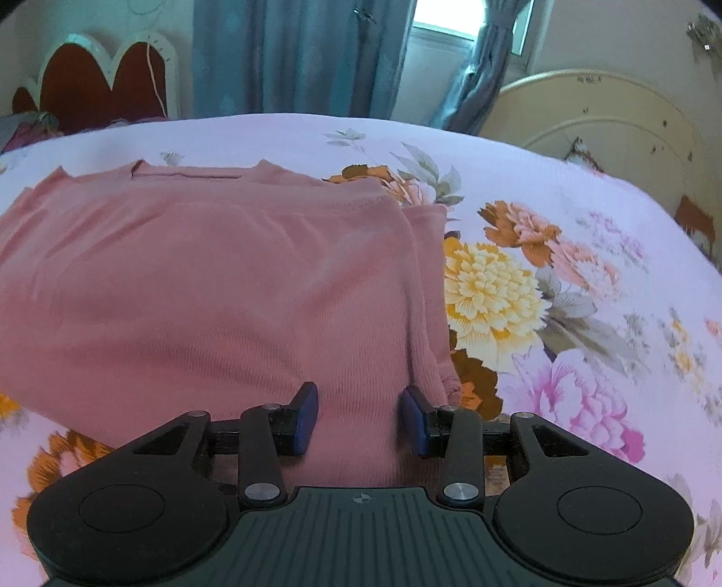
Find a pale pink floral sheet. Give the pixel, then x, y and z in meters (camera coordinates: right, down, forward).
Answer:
[566, 289], at (0.179, -0.006, 0.256)

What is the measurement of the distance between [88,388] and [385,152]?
394mm

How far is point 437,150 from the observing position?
43.1 cm

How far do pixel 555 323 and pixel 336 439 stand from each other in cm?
18.8

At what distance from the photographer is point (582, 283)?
268 mm

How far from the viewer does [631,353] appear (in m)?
0.21

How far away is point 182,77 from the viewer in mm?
1121

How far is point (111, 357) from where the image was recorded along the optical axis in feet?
0.45

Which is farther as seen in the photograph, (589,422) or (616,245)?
(616,245)

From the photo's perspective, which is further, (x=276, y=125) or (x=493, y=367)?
(x=276, y=125)

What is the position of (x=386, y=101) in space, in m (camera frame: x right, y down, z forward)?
(0.095, -0.716, 1.111)

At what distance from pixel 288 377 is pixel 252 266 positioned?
0.10m

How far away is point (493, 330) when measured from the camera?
21.5cm

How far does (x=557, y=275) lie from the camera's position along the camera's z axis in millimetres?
269

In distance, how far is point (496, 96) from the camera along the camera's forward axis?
3.494 feet

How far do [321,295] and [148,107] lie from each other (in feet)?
5.33

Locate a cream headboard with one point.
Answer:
(602, 121)

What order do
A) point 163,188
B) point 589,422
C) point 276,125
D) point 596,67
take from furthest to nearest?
point 596,67 → point 276,125 → point 163,188 → point 589,422

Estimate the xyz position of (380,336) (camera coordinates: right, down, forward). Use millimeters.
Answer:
(11, 24, 187)
